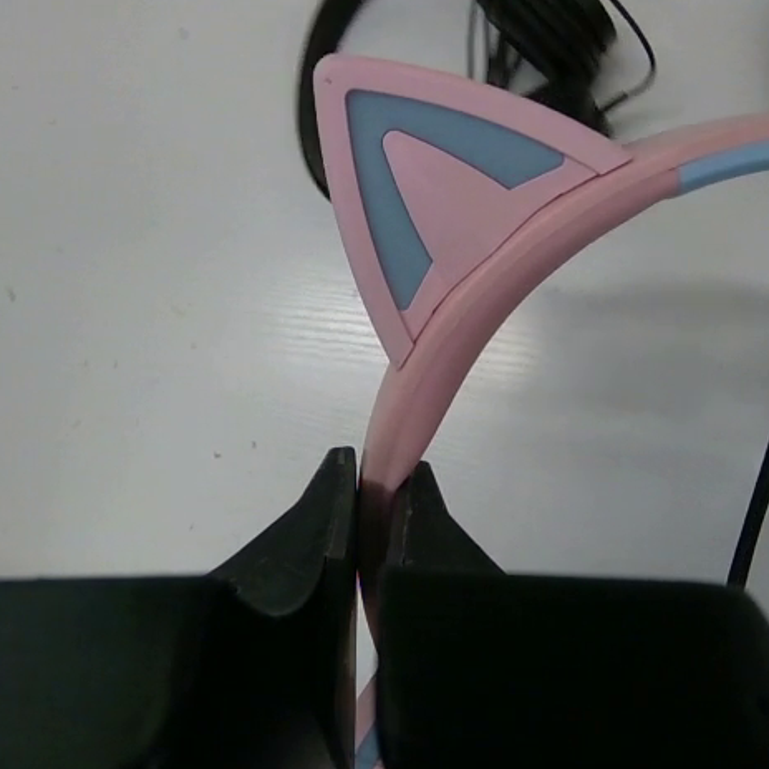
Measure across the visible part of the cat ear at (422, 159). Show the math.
Real span ≈ 4.3 cm
Edge pixels: (332, 57), (499, 245)
Apparent span = sqrt((499 - 332)^2 + (245 - 57)^2) = 251 px
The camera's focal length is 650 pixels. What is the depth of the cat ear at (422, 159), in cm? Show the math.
Distance from the camera = focal length * real span / apparent span = 650 * 4.3 / 251 = 11.1 cm
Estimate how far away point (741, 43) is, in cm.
32.0
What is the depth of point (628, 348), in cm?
33.9
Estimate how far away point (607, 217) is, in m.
0.112
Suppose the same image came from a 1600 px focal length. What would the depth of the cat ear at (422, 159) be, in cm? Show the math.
Distance from the camera = focal length * real span / apparent span = 1600 * 4.3 / 251 = 27.4 cm
